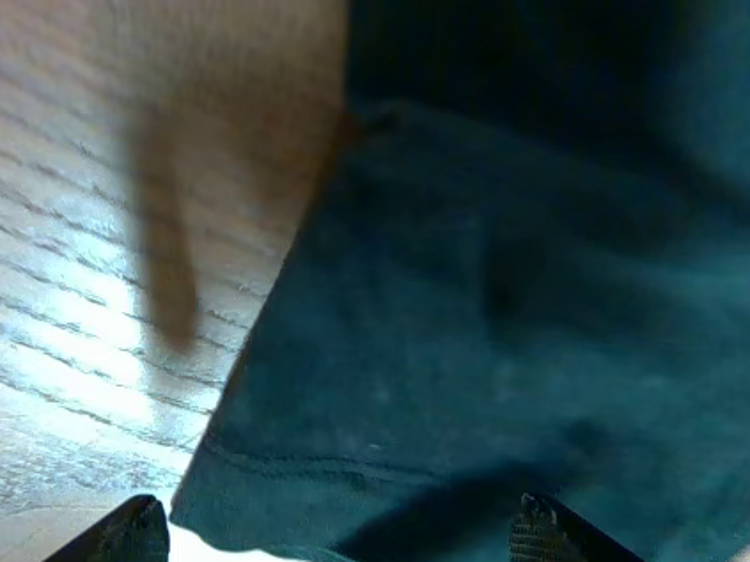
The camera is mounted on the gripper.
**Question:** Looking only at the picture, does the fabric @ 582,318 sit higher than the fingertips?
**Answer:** Yes.

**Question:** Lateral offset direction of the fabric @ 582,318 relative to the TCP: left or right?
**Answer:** Right.

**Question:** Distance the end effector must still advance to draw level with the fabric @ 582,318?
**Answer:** Approximately 1.7 inches.

